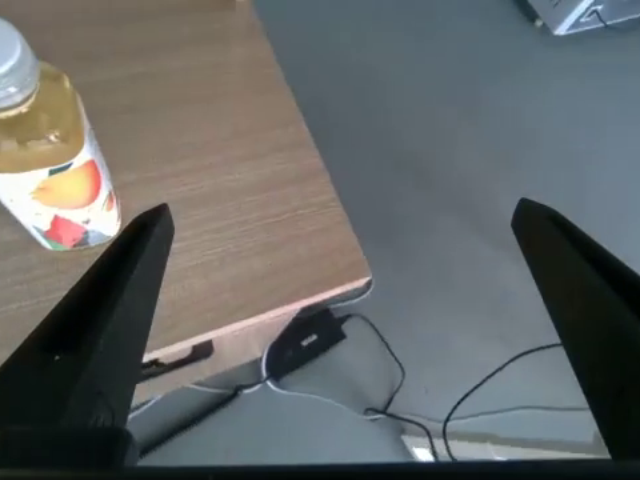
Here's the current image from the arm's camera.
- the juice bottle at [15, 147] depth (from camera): 0.208 meters.
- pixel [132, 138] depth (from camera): 0.370 meters.
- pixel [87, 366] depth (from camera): 0.068 meters.
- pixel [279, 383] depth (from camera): 1.037 meters.
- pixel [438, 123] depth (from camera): 1.524 meters.
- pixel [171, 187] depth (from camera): 0.363 meters.
